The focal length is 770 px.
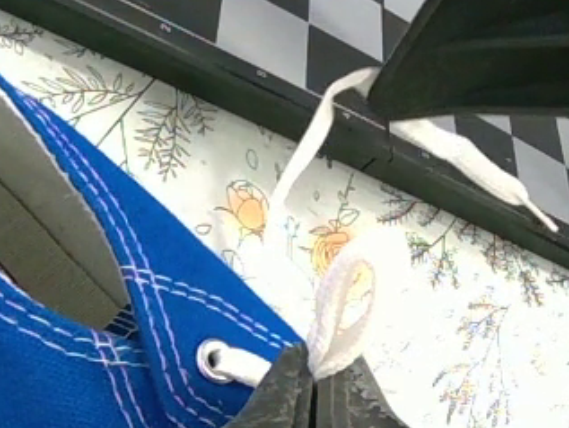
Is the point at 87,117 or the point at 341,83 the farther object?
the point at 341,83

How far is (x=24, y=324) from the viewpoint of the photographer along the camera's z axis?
0.14 m

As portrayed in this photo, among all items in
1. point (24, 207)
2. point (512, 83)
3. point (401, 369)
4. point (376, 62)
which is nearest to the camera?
point (24, 207)

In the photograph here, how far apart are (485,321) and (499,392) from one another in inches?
1.19

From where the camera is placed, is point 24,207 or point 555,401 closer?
point 24,207

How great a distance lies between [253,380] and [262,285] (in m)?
0.10

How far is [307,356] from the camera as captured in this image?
0.13 meters

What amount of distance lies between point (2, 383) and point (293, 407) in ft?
0.20

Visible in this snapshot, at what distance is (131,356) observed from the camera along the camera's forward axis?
15.0 centimetres

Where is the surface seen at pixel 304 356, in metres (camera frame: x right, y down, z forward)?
(0.004, 0.025, 0.134)

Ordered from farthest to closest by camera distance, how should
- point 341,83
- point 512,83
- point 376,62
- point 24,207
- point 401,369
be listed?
point 376,62 > point 341,83 > point 401,369 > point 512,83 > point 24,207

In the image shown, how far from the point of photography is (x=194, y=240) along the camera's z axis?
0.17m

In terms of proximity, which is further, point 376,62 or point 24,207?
point 376,62

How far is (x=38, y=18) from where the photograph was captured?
25.0 cm

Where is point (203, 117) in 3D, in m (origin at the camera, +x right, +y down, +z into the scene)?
(-0.027, -0.033, 0.274)

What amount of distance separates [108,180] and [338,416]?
0.08 m

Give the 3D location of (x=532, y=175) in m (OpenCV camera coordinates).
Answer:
(0.109, -0.017, 0.335)

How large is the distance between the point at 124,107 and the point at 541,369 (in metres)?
0.19

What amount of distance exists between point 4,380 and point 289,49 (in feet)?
0.59

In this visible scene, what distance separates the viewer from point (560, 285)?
340mm

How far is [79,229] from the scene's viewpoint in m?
0.17

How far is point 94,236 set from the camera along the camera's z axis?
0.17 metres

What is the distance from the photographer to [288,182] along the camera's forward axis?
0.26m
